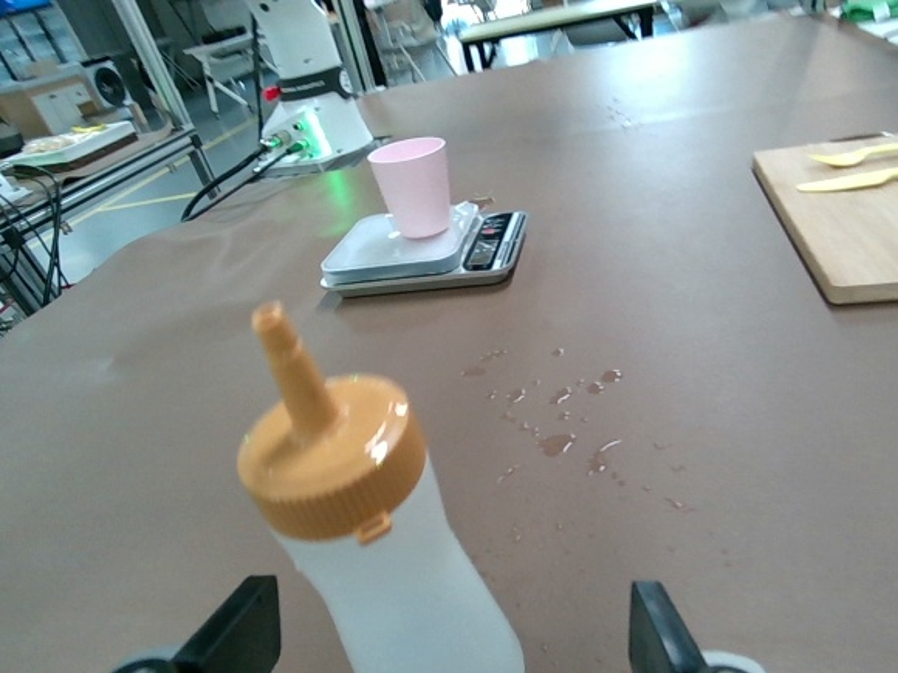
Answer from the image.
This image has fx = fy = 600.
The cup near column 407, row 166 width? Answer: About 6.6 centimeters.
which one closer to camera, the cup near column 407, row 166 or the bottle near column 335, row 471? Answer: Closer: the bottle
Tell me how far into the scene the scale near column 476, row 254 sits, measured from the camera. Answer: About 59.7 centimeters from the camera.
